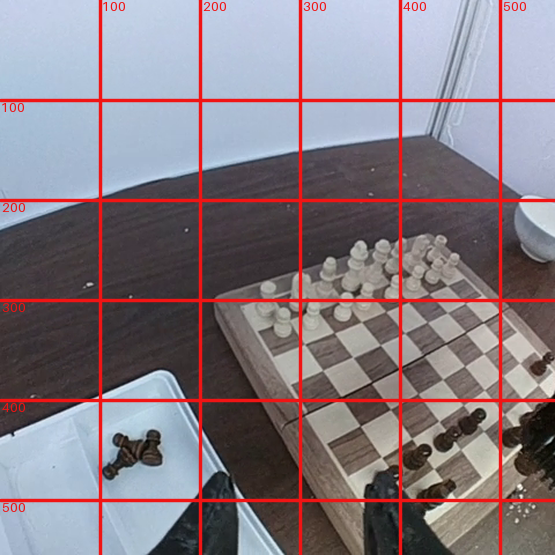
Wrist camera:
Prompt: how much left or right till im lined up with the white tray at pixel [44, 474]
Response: left by 0.199 m

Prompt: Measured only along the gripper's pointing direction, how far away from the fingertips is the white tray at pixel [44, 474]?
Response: about 0.090 m

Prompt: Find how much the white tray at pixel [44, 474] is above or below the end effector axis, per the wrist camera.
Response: down by 0.143 m

